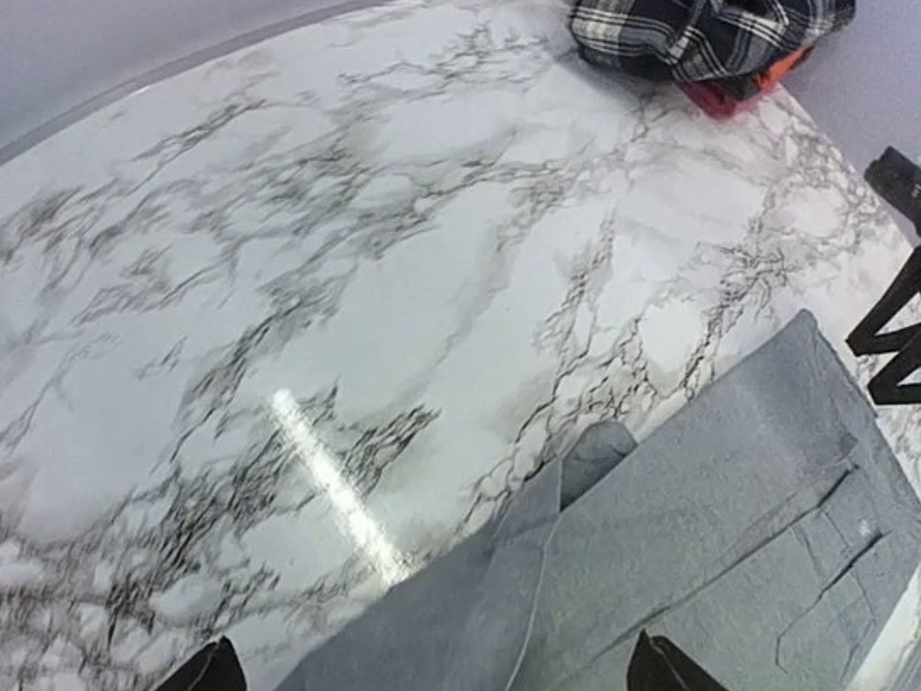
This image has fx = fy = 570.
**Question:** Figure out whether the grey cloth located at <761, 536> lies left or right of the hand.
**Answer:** right

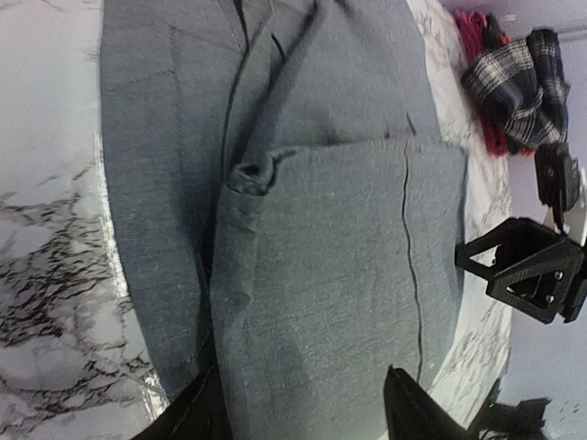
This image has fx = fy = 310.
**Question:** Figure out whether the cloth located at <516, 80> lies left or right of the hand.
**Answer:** right

